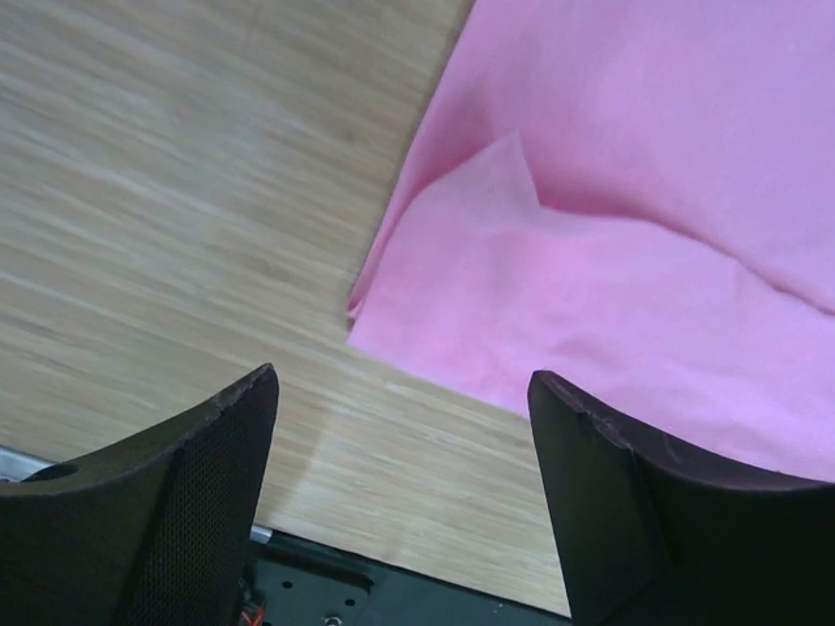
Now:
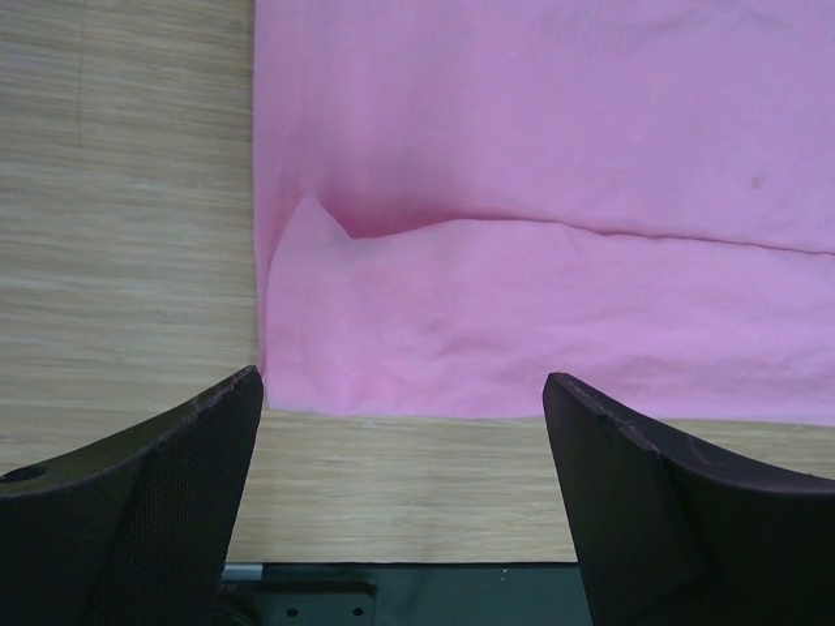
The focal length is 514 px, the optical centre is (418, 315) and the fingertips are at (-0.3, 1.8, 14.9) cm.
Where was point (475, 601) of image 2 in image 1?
[461, 623]
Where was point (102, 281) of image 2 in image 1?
[213, 209]
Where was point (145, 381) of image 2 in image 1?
[221, 325]
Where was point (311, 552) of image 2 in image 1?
[324, 534]
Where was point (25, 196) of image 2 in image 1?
[163, 92]
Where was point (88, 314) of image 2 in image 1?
[186, 240]
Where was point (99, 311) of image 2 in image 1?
[200, 240]
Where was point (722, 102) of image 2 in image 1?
out of view
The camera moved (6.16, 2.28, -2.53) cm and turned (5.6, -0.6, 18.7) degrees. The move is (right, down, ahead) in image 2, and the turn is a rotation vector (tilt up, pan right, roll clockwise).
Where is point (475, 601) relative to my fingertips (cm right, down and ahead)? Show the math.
Same point in image 1: (461, 623)
Lens distortion: small
With the camera's turn undone = (461, 623) rotated by (-5.6, 0.6, -18.7) degrees = (581, 662)
Parallax in x = 581 - 475 = 106 px
Pixels from centre = 581 - 418 = 163 px
Depth = (focal length * move right - pixels from centre * move ahead) / parallax = (514 * 6.16 - 163 * (-2.53)) / 106 = (3166.24 - (-412.39)) / 106 = 3578.63 / 106 = 33.8 cm
Right of the camera ≈ 3.8 cm
Down from the camera ≈ 19.0 cm
Offset = (right, down, depth) - fingertips = (3.8, 19.0, 33.8) - (-0.3, 1.8, 14.9) = (4.1, 17.2, 18.9) cm
Between the fingers? no
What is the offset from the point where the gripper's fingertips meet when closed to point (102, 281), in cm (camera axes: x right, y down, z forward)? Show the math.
Same point in image 1: (213, 209)
Lens distortion: small
With the camera's turn undone = (213, 209) rotated by (-5.6, 0.6, -18.7) degrees = (206, 329)
Parallax in x = 206 - 102 = 104 px
Pixels from centre = 206 - 418 = -212 px
Depth = (focal length * move right - pixels from centre * move ahead) / parallax = (514 * 6.16 - (-212) * (-2.53)) / 104 = (3166.24 - 536.36) / 104 = 2629.88 / 104 = 25.3 cm
Right of the camera ≈ -15.8 cm
Down from the camera ≈ -1.7 cm
Offset = (right, down, depth) - fingertips = (-15.8, -1.7, 25.3) - (-0.3, 1.8, 14.9) = (-15.5, -3.5, 10.4) cm
Between the fingers? no
